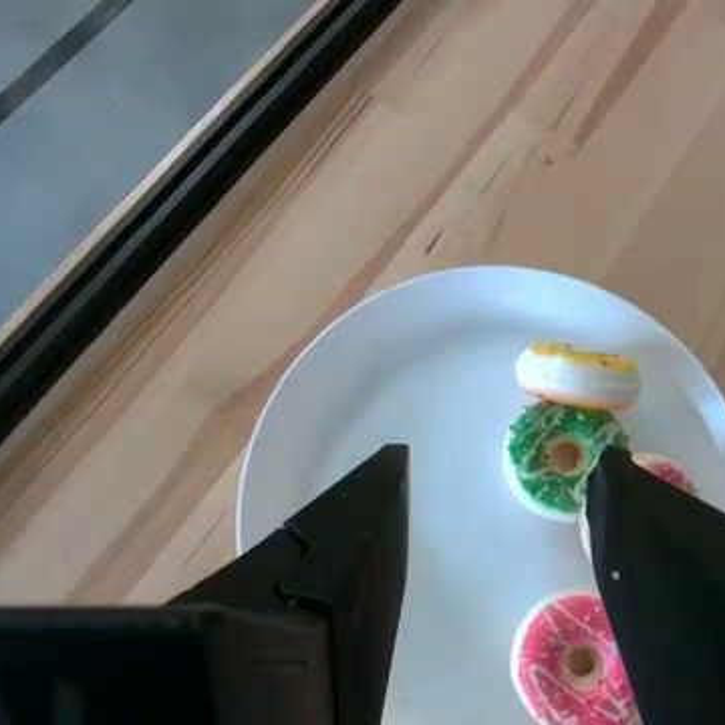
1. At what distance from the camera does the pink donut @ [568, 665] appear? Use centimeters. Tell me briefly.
The camera sees the pink donut @ [568, 665] at a depth of 23.6 cm.
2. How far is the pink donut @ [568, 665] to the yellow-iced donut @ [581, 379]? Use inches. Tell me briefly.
The distance of the pink donut @ [568, 665] from the yellow-iced donut @ [581, 379] is about 4.2 in.
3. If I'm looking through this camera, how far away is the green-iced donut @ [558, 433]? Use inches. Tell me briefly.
Relative to the camera, the green-iced donut @ [558, 433] sits at a depth of 10.5 in.
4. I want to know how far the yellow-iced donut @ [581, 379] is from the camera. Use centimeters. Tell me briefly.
The camera is separated from the yellow-iced donut @ [581, 379] by 25.9 cm.
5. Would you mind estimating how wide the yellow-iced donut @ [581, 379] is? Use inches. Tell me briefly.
A gripper closing on the yellow-iced donut @ [581, 379] needs an opening of about 0.9 in.
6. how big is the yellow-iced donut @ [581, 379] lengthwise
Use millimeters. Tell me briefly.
At its longest, the yellow-iced donut @ [581, 379] measures roughly 50 mm.
